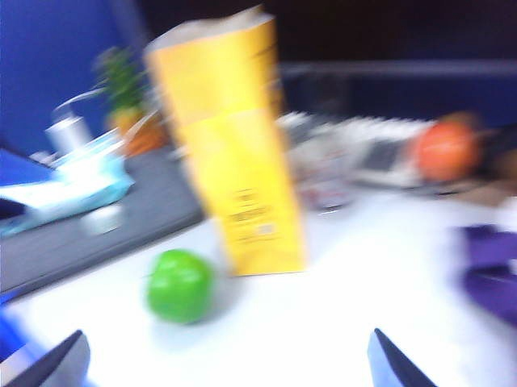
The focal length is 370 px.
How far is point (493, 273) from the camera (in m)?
0.36
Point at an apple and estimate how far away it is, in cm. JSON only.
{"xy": [179, 284], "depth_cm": 38.0}
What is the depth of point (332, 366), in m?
0.35
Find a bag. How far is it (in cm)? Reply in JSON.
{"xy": [230, 145], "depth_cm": 35.9}
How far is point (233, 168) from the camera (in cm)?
37.3
